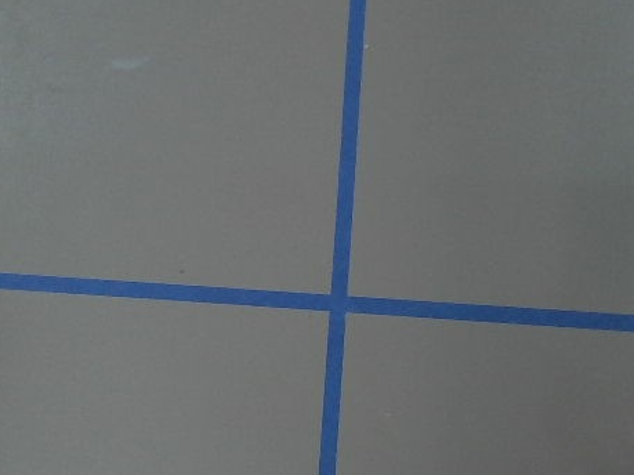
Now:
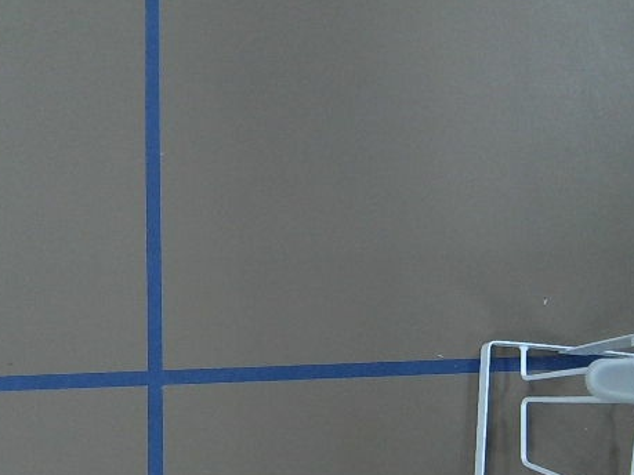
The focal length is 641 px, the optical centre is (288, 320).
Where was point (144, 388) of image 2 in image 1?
[325, 314]
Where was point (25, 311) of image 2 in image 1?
[201, 215]
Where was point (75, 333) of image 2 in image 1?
[253, 244]
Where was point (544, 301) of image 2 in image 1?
out of view
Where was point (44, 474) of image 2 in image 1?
[210, 395]
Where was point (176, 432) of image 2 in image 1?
[357, 367]
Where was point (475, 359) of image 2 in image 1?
out of view
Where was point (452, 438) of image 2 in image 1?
out of view
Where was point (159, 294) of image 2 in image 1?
[350, 209]
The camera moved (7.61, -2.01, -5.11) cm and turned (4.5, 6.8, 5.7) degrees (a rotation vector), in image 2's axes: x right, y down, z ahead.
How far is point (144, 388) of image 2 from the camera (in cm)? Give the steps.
Match in image 1: (325, 314)
Lens distortion: small
Corrected for the turn = (325, 314) rotated by (-4.5, -6.8, -5.7) degrees = (251, 365)
Parallax in x = 251 − 144 = 107 px
Pixels from centre = 251 − 288 = -37 px
Depth = (focal length × move right − pixels from centre × move ahead) ÷ parallax = (641 × 7.61 − (-37) × (-5.11)) ÷ 107 = (4878.01 − 189.07) ÷ 107 = 4688.94 ÷ 107 = 43.8 cm
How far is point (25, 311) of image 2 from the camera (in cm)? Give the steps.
Match in image 1: (201, 215)
Lens distortion: small
Corrected for the turn = (201, 215) rotated by (-4.5, -6.8, -5.7) degrees = (115, 277)
Parallax in x = 115 − 25 = 90 px
Pixels from centre = 115 − 288 = -173 px
Depth = (focal length × move right − pixels from centre × move ahead) ÷ parallax = (641 × 7.61 − (-173) × (-5.11)) ÷ 90 = (4878.01 − 884.03) ÷ 90 = 3993.98 ÷ 90 = 44.4 cm
